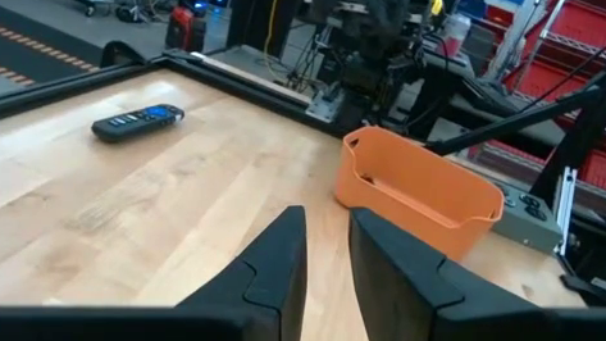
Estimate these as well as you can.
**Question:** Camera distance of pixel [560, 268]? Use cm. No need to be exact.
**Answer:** 61 cm.

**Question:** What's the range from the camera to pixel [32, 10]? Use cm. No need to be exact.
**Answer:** 321 cm.

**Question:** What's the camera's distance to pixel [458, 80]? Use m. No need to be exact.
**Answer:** 1.26 m.

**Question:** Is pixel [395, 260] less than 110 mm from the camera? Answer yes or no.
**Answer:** Yes.

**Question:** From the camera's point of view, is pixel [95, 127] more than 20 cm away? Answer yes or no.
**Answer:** Yes.

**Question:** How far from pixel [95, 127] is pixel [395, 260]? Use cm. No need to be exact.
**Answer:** 47 cm.

